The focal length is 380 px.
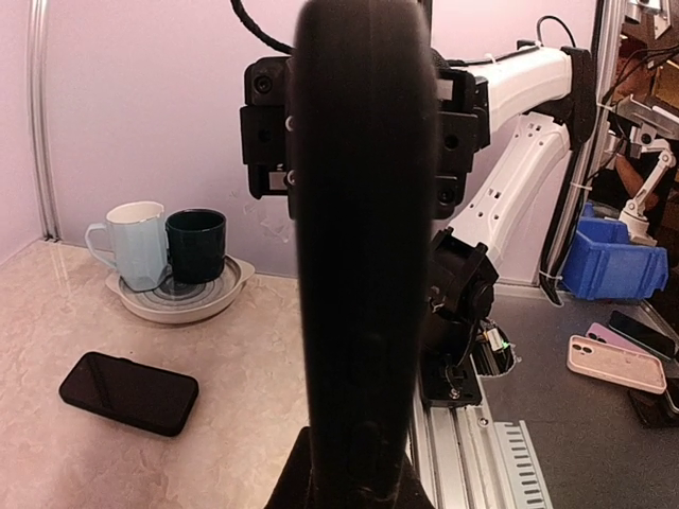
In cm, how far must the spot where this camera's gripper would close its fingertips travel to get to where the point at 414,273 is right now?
6.8

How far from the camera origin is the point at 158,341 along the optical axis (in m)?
0.41

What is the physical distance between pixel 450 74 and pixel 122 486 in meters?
0.37

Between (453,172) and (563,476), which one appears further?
(563,476)

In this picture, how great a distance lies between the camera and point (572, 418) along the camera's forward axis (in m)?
0.35

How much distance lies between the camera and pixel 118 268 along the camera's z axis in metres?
0.46

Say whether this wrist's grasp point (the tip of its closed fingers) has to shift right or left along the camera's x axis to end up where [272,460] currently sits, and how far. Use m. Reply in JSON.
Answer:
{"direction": "left", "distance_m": 0.063}

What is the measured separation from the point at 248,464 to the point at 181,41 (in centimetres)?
59.8

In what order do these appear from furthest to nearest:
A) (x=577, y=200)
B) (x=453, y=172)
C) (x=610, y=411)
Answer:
(x=577, y=200)
(x=610, y=411)
(x=453, y=172)

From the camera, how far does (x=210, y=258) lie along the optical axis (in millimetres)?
511

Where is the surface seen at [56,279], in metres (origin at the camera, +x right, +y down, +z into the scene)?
(-0.459, 0.039, 0.484)

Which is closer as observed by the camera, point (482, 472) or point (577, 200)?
point (482, 472)

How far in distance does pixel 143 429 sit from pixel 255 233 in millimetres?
403

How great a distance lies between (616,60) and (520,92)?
1.216ft

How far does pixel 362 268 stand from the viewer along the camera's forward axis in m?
0.05

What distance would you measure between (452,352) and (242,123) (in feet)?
1.22

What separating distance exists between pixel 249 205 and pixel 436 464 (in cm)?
48.7

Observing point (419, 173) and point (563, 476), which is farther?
point (563, 476)

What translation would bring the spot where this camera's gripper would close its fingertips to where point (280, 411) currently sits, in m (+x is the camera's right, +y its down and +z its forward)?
(-0.062, 0.107, 0.256)

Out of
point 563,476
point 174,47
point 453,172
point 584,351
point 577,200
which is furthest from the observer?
point 577,200

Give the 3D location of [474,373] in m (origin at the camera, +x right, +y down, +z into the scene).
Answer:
(0.160, 0.142, 0.413)

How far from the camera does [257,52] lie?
0.51 metres

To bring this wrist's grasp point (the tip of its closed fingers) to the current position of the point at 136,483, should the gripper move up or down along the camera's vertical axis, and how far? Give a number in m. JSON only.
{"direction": "down", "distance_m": 0.145}

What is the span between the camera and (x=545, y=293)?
61.7cm

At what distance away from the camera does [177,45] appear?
19.81 inches

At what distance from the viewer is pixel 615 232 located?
654 millimetres

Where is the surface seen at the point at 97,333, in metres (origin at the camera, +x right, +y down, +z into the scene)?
(-0.311, 0.100, 0.402)
